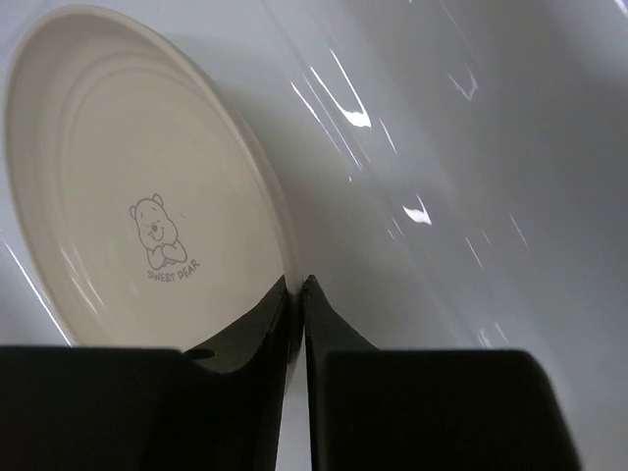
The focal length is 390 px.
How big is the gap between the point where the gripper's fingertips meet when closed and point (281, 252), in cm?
1.4

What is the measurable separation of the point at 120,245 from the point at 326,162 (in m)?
0.115

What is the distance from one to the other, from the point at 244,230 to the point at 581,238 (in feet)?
0.519

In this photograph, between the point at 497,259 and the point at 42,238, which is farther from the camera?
the point at 42,238

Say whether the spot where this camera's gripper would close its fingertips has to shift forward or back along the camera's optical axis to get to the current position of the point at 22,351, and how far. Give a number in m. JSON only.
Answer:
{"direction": "back", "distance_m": 0.116}

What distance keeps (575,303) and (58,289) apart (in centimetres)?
27.7

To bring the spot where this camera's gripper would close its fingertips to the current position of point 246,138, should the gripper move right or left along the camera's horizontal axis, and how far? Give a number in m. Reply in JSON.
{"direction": "left", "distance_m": 0.018}

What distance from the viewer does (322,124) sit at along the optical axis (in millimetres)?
189

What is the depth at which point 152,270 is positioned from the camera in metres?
0.194

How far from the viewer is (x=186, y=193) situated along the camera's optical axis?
0.170 metres

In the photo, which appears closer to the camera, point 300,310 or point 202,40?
point 300,310

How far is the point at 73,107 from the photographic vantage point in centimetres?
18.1

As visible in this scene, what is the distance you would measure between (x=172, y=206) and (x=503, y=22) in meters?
0.170

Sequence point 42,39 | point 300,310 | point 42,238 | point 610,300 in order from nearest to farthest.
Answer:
1. point 300,310
2. point 42,39
3. point 610,300
4. point 42,238

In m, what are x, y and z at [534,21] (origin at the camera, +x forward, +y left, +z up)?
(0.166, -0.096, 0.097)

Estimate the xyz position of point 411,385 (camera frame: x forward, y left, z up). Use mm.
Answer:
(32, -8, -12)

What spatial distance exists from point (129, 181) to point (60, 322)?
0.103 m

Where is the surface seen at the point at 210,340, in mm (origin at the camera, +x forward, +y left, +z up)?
(84, 23, -22)

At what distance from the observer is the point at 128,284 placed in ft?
0.670

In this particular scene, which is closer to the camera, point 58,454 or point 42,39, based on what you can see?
point 58,454

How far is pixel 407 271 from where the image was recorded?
197mm

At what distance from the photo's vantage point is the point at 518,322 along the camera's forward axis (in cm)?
19.0

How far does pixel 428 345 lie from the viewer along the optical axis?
0.670ft

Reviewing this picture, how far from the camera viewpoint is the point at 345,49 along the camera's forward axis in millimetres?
177

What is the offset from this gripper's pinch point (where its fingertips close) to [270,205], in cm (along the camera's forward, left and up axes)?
(0.1, 1.1, 3.1)

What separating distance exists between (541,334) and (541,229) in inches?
2.11

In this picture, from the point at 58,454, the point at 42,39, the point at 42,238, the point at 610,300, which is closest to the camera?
the point at 58,454
